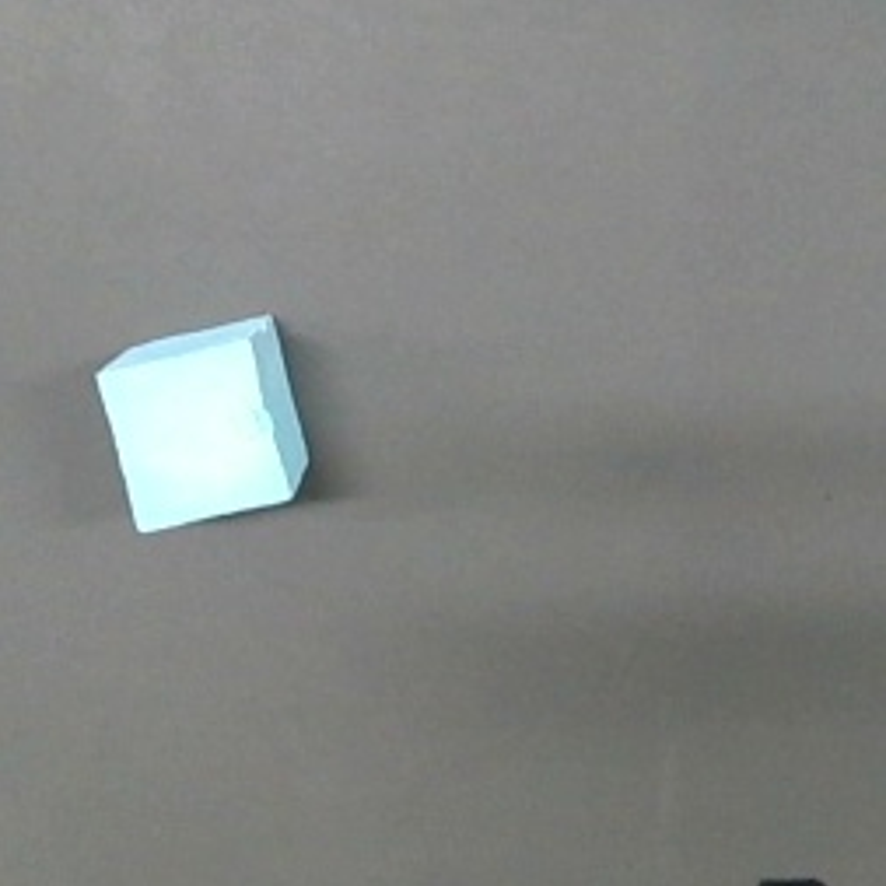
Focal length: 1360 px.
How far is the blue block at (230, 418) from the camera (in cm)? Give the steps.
True size ≈ 6.6 cm
Edge pixels: (116, 446), (293, 403)
Size in the image = sqrt((293 - 116)^2 + (446 - 403)^2) = 182 px
Distance from the camera = focal length * true size / size in the image = 1360 * 6.6 / 182 = 49.3 cm
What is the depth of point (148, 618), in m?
0.571
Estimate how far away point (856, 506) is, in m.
0.555
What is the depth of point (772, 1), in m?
0.511
